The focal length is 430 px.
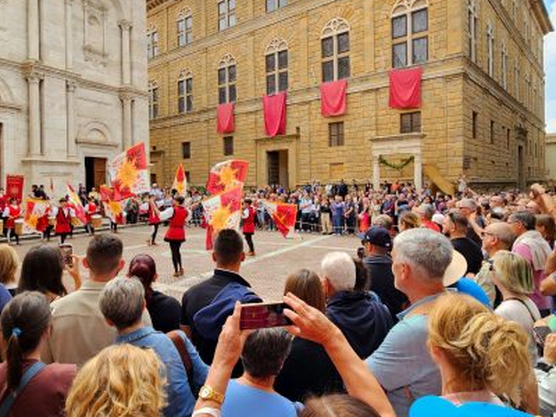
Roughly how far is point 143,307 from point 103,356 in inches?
35.2

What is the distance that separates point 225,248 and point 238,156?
27.7 meters

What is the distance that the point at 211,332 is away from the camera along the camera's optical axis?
318cm

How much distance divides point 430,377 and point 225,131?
30.2m

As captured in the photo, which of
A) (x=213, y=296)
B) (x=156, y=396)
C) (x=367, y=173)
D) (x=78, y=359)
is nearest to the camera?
(x=156, y=396)

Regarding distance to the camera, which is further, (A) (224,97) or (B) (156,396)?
(A) (224,97)

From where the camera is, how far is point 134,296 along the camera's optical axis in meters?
2.50

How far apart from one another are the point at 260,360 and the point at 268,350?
2.0 inches

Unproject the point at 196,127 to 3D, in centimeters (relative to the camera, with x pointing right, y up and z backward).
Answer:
(-652, 651, -3406)

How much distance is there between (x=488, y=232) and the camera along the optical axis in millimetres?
4832

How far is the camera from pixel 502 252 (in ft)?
11.7

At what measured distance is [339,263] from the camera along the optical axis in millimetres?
3123

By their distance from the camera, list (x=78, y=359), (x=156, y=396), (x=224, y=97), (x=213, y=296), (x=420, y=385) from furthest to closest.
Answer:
(x=224, y=97) > (x=213, y=296) > (x=78, y=359) > (x=420, y=385) > (x=156, y=396)

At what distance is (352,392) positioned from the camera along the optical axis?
1.84 metres

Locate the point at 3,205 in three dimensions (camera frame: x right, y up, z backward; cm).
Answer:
(-987, 14, -1516)

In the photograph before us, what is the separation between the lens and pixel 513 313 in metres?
3.13

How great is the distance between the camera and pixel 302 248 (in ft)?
48.5

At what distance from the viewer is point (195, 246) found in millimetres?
15350

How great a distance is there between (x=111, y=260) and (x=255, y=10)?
1194 inches

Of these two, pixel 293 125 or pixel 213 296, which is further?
pixel 293 125

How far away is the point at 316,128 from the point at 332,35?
571cm

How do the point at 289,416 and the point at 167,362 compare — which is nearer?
the point at 289,416

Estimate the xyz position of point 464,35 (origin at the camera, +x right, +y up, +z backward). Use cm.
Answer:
(932, 870, -2188)
